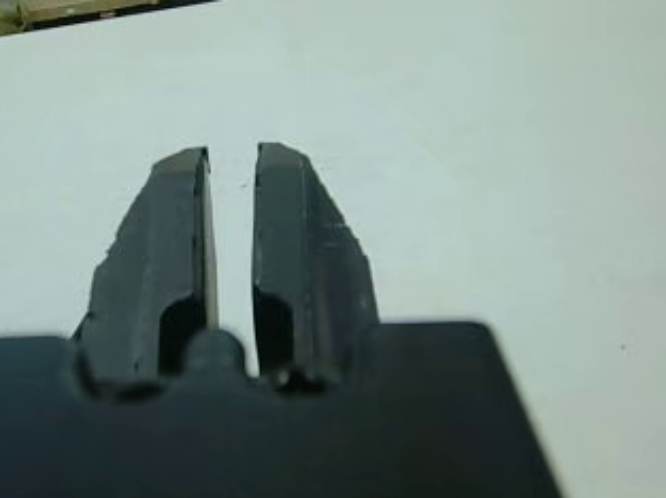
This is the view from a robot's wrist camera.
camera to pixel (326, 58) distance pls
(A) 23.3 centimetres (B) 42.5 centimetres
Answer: B
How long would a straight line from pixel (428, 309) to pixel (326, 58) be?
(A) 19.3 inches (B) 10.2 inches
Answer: B
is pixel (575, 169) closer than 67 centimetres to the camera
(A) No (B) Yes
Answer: B
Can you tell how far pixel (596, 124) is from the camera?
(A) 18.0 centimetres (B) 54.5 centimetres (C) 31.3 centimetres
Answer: C
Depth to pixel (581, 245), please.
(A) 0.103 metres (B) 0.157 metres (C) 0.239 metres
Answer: C
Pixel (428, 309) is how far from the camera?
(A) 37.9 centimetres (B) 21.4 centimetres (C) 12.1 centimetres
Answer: B
